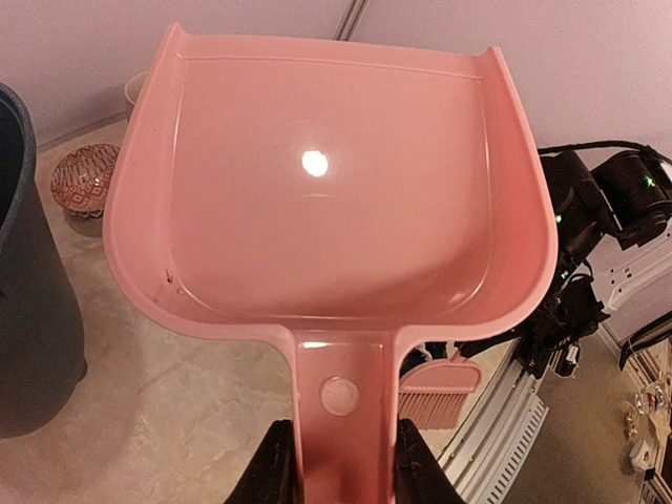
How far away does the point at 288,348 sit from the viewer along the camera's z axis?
8.1 centimetres

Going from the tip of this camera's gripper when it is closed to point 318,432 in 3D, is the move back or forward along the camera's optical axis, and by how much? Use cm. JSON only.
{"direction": "back", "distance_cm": 1.7}

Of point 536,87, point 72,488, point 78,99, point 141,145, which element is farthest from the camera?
point 536,87

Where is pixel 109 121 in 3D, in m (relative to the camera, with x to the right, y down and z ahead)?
(-0.389, -0.225, 0.527)

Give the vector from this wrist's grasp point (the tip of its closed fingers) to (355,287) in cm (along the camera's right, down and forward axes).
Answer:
(0.5, -3.9, 3.1)

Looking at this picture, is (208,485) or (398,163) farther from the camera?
(208,485)

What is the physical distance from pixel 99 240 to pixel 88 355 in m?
0.152

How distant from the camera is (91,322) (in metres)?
0.360

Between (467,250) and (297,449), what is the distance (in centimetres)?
9.2

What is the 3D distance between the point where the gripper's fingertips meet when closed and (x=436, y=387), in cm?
36.4

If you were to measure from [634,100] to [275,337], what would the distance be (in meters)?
0.725

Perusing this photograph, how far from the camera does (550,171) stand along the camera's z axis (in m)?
0.274

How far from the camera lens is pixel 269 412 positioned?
386mm

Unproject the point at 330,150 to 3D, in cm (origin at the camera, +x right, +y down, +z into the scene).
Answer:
(-0.2, -3.7, 13.2)

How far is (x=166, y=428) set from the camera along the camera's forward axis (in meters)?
0.335

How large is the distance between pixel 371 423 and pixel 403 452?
11 mm

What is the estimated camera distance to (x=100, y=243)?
41.2cm

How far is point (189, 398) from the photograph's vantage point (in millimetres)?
361

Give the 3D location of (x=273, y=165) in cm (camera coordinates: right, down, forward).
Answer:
(-2.3, -3.1, 12.9)

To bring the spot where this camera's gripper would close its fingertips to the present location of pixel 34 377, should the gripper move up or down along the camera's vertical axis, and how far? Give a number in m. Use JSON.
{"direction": "down", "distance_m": 0.039}

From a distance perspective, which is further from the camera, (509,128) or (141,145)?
(509,128)

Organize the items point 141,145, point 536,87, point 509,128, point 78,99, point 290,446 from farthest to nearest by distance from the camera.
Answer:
point 536,87, point 78,99, point 509,128, point 141,145, point 290,446

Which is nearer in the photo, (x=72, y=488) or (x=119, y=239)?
(x=119, y=239)

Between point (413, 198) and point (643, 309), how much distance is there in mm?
820

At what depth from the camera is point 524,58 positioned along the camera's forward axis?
58.0 centimetres

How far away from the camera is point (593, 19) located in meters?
0.448

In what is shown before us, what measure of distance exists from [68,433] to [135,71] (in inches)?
21.31
